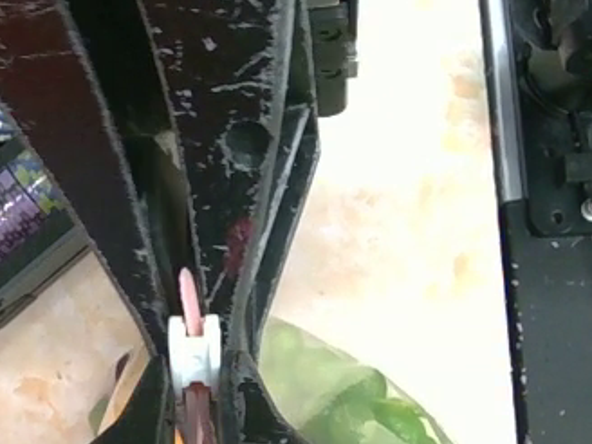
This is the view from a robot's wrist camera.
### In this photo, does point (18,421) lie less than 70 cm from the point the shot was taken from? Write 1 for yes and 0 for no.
1

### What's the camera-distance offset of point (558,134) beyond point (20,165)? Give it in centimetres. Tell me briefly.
The depth of point (558,134) exceeds that of point (20,165) by 7.6 cm.

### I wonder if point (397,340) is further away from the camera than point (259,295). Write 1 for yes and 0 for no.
1

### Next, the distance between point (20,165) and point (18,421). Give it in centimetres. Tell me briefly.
The direct distance between point (20,165) and point (18,421) works out to 15.1 cm.

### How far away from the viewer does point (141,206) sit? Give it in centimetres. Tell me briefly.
Point (141,206) has a depth from the camera of 13.6 cm.

